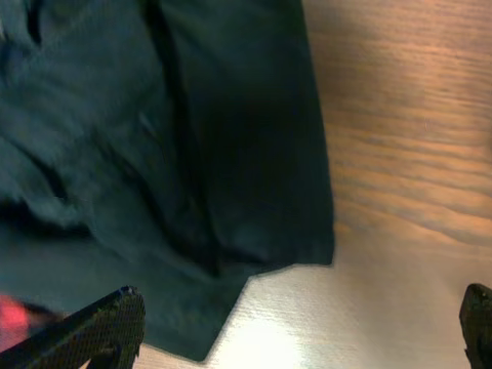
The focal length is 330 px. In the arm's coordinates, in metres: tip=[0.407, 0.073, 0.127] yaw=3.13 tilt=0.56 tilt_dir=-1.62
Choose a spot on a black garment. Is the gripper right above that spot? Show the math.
Black garment: at (148, 178)
Where the gripper would land: (288, 259)
Error right in the picture ≈ -0.076 m
Error up in the picture ≈ 0.044 m
Picture right, in the arm's axes = (cos(yaw), sin(yaw)) = (cos(3.13), sin(3.13)) = (-1.000, 0.012)
Picture up, in the arm's axes = (-sin(yaw), cos(yaw)) = (-0.012, -1.000)
Move = error right · picture right + error up · picture up = -0.076 · (-1.000, 0.012) + 0.044 · (-0.012, -1.000) = (0.075, -0.045) m
Target = tip + move = (0.407, 0.073) + (0.075, -0.045) = (0.482, 0.028) m
Length of the move = √(0.075² + (-0.045)²) = 0.087 m
Lined up (within 0.02 m)? 0.087 ≥ 0.02, so no
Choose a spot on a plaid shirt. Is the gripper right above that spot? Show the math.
Plaid shirt: at (2, 321)
Where the gripper would land: (288, 259)
Error right in the picture ≈ -0.164 m
Error up in the picture ≈ -0.036 m
Picture right, in the arm's axes = (cos(yaw), sin(yaw)) = (cos(3.13), sin(3.13)) = (-1.000, 0.012)
Picture up, in the arm's axes = (-sin(yaw), cos(yaw)) = (-0.012, -1.000)
Move = error right · picture right + error up · picture up = -0.164 · (-1.000, 0.012) + (-0.036) · (-0.012, -1.000) = (0.164, 0.034) m
Target = tip + move = (0.407, 0.073) + (0.164, 0.034) = (0.571, 0.107) m
Length of the move = √(0.164² + 0.034²) = 0.167 m
Lined up (within 0.02 m)? 0.167 ≥ 0.02, so no
